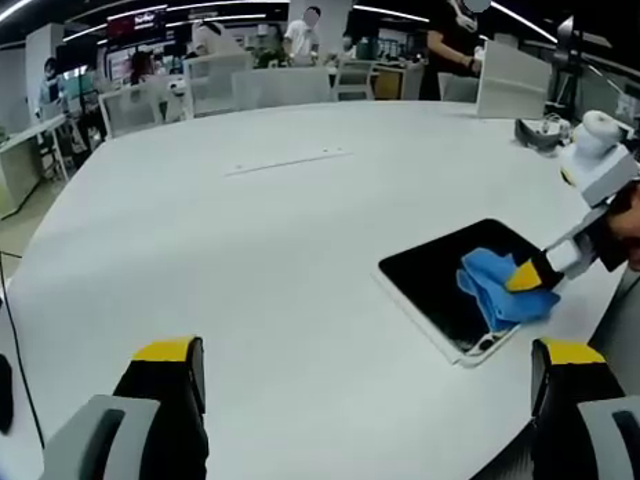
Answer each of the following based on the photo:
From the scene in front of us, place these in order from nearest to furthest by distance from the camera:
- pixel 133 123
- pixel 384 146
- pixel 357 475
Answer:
pixel 357 475 < pixel 384 146 < pixel 133 123

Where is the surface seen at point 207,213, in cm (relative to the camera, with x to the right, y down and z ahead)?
(-19.1, -4.3, 46.7)

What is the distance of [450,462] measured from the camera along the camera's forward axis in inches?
6.20

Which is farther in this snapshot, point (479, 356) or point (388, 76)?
point (388, 76)

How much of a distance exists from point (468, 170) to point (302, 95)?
0.906m

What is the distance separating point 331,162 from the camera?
2.080ft

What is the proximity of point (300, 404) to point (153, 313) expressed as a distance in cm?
19.8

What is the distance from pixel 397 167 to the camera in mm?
604

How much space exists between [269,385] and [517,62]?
158.5cm

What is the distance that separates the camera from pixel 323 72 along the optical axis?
121.1cm

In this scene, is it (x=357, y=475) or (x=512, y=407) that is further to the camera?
(x=512, y=407)

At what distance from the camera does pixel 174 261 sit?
366mm

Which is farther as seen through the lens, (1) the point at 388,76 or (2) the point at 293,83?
(1) the point at 388,76

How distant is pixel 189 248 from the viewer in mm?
389

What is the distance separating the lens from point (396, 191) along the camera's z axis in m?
0.513

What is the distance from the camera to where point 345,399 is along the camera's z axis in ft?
0.712

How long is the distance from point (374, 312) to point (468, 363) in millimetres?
109

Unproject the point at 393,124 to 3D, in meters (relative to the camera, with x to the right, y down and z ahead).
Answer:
(0.245, -0.395, 0.924)

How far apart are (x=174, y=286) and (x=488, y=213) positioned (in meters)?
0.493

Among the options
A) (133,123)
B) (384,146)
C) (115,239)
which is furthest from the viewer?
(133,123)

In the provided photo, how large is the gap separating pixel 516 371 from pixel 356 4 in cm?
590.4

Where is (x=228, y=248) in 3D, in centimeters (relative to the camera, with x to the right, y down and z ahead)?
(-12.6, 1.3, 38.7)

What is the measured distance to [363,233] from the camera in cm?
40.5
